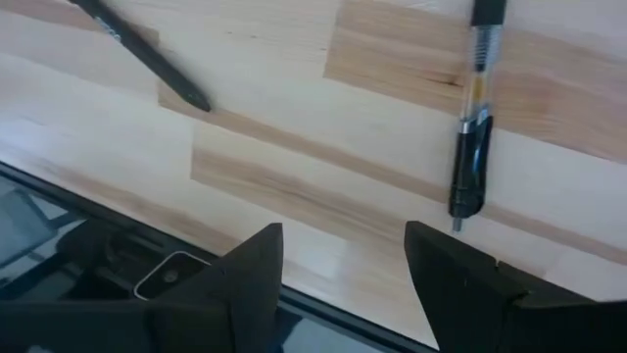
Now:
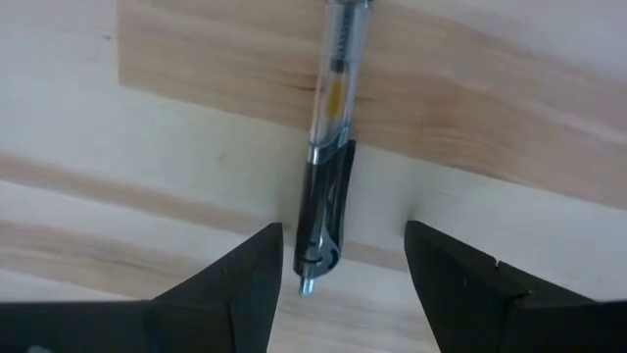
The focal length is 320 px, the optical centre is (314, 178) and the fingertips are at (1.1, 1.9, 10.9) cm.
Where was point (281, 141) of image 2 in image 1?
[427, 119]
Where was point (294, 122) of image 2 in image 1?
[438, 105]
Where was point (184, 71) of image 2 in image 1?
[367, 70]
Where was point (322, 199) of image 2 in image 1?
[470, 158]
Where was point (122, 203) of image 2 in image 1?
[308, 153]
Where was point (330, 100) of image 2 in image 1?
[474, 90]
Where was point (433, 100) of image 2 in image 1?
[537, 93]
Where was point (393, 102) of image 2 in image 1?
[507, 94]
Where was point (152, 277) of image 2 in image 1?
[313, 207]
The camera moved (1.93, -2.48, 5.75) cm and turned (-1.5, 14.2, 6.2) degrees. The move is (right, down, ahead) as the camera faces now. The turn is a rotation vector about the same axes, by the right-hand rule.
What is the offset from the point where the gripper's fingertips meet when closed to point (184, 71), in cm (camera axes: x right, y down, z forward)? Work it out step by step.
In image 1: (367, 70)
Lens distortion: small
With the camera's turn undone = (367, 70) rotated by (1.5, -14.2, -6.2) degrees = (275, 60)
Disparity in x = 275 − 184 = 91 px
Pixels from centre = 275 − 314 = -39 px
Depth = (focal length × move right − pixels from centre × move ahead) ÷ disparity = (320 × 1.93 − (-39) × 5.75) ÷ 91 = (617.6 − (-224.25)) ÷ 91 = 841.85 ÷ 91 = 9.3 cm
Right of the camera = (x − centre x) × depth ÷ focal length = (184 − 314) × 9.3 ÷ 320 = -3.8 cm
Down from the camera = (y − centre y) × depth ÷ focal length = (71 − 178) × 9.3 ÷ 320 = -3.1 cm
From the fingertips = (right, down, depth) − fingertips = (-3.8, -3.1, 9.3) − (1.1, 1.9, 10.9) = (-4.9, -5.0, -1.6) cm
Between the fingers? no
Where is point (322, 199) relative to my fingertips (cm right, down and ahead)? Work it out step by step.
In image 1: (470, 158)
Lens distortion: small
With the camera's turn undone = (470, 158) rotated by (1.5, -14.2, -6.2) degrees = (378, 140)
Disparity in y = 140 − 199 = -59 px
Pixels from centre = 140 − 178 = -38 px
Depth = (focal length × move down − pixels from centre × move ahead) ÷ disparity = (320 × (-2.48) − (-38) × 5.75) ÷ (-59) = (-793.6 − (-218.5)) ÷ (-59) = -575.1 ÷ (-59) = 9.7 cm
Right of the camera = (x − centre x) × depth ÷ focal length = (322 − 314) × 9.7 ÷ 320 = 0.2 cm
Down from the camera = (y − centre y) × depth ÷ focal length = (199 − 178) × 9.7 ÷ 320 = 0.6 cm
From the fingertips = (right, down, depth) − fingertips = (0.2, 0.6, 9.7) − (1.1, 1.9, 10.9) = (-0.9, -1.3, -1.2) cm
Between the fingers? maybe
